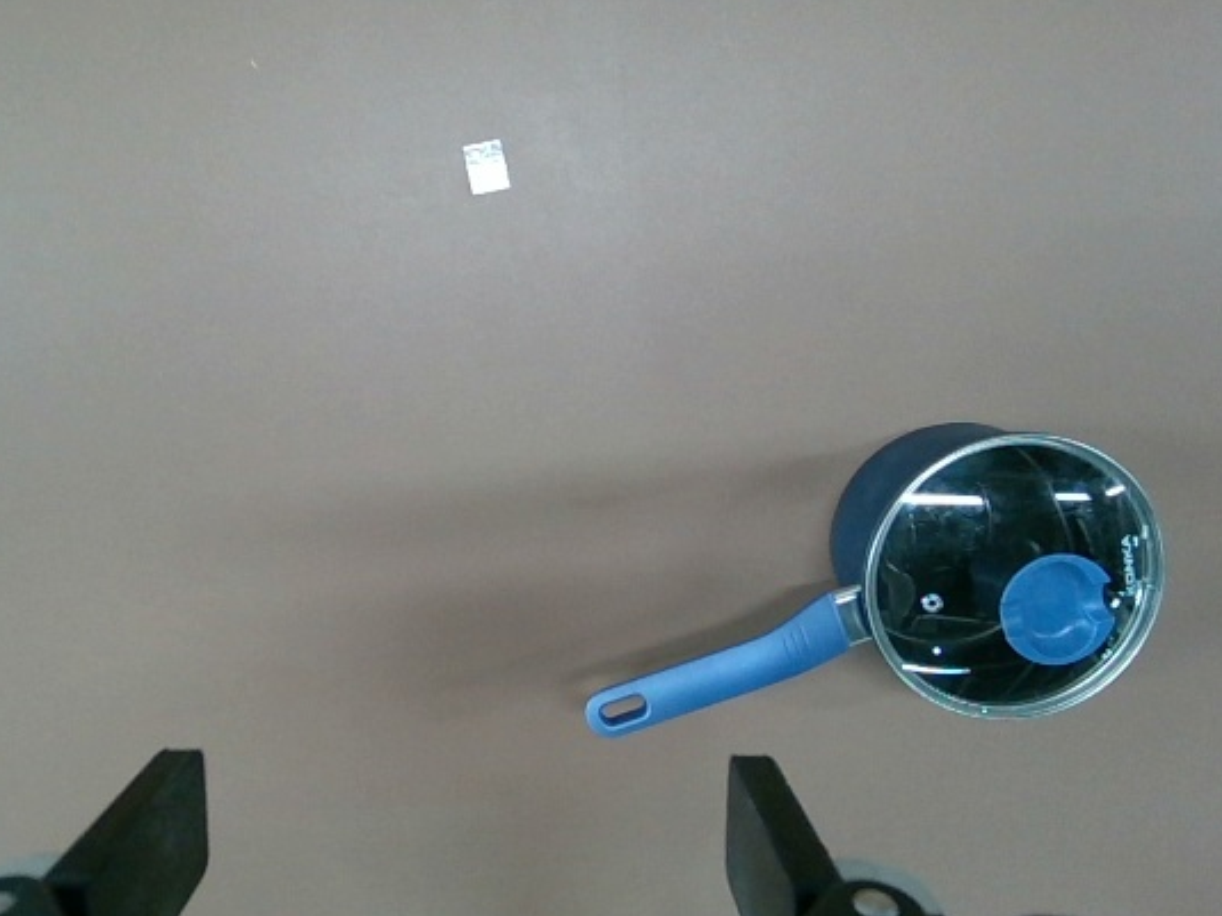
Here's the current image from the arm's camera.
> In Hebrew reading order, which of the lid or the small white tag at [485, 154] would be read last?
The small white tag
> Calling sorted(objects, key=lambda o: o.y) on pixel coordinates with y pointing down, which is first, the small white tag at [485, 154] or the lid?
The small white tag
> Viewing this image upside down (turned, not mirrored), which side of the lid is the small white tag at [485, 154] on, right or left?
Right
